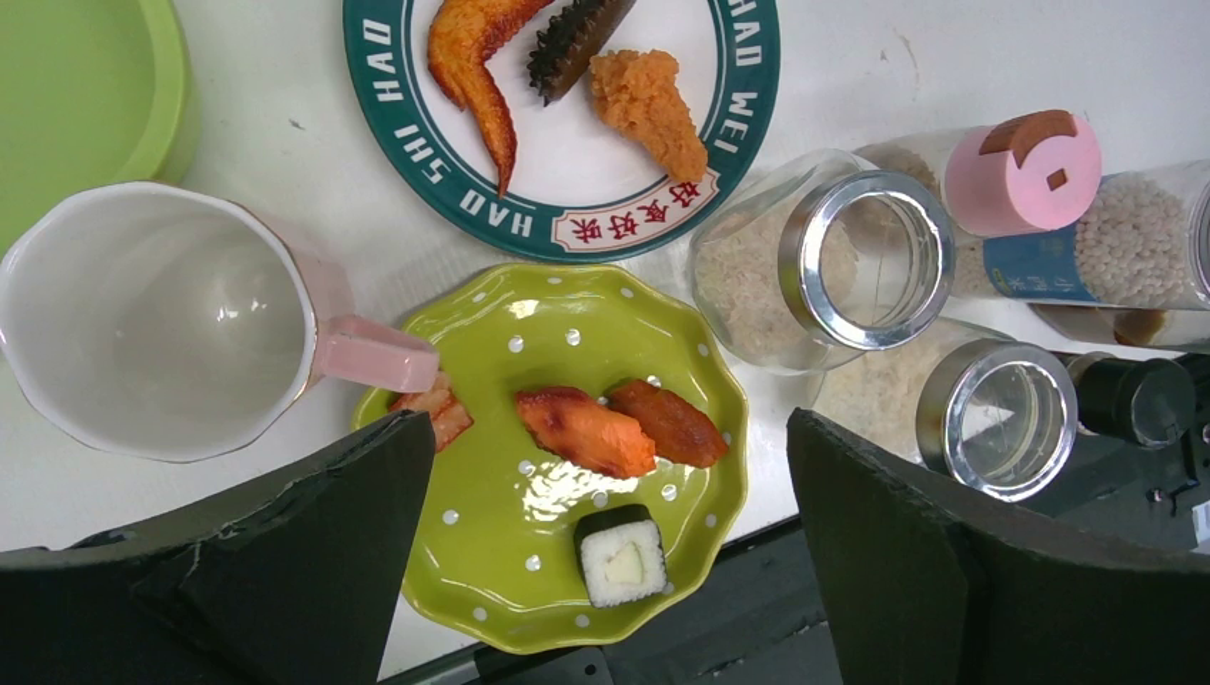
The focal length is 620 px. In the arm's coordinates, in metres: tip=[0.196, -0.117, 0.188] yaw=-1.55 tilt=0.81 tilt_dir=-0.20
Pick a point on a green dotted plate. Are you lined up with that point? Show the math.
Green dotted plate: pixel (544, 327)
Spot straight below the gripper: (538, 357)
Gap right in the image ≈ 0.003 m
Gap up in the image ≈ 0.015 m
Image right, in the arm's axes = (cos(yaw), sin(yaw)) = (cos(-1.55), sin(-1.55)) = (0.021, -1.000)
Image up, in the arm's axes = (-sin(yaw), cos(yaw)) = (1.000, 0.021)
Move = gap right * image right + gap up * image up = 0.003 * (0.021, -1.000) + 0.015 * (1.000, 0.021) = (0.015, -0.003) m
Target = tip + move = (0.196, -0.117) + (0.015, -0.003) = (0.211, -0.120) m
Length of the move = sqrt(0.015^2 + (-0.003)^2) = 0.015 m
Lined up (within 0.02 m)? 0.015 < 0.02, so yes
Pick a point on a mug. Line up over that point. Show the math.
Mug: pixel (179, 320)
Spot straight below the gripper: (538, 357)
Gap right in the image ≈ -0.150 m
Gap up in the image ≈ 0.021 m
Image right, in the arm's axes = (cos(yaw), sin(yaw)) = (cos(-1.55), sin(-1.55)) = (0.021, -1.000)
Image up, in the arm's axes = (-sin(yaw), cos(yaw)) = (1.000, 0.021)
Move = gap right * image right + gap up * image up = -0.150 * (0.021, -1.000) + 0.021 * (1.000, 0.021) = (0.018, 0.150) m
Target = tip + move = (0.196, -0.117) + (0.018, 0.150) = (0.214, 0.033) m
Length of the move = sqrt(0.018^2 + 0.150^2) = 0.151 m
Lined up before moving (within 0.02 m)? 0.151 >= 0.02, so no
